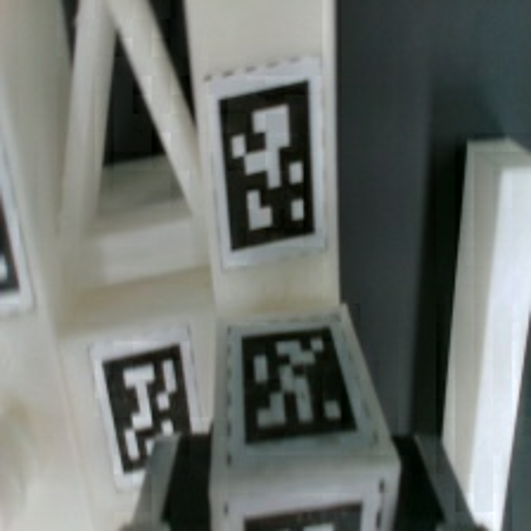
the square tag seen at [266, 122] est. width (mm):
33
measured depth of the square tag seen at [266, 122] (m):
0.114
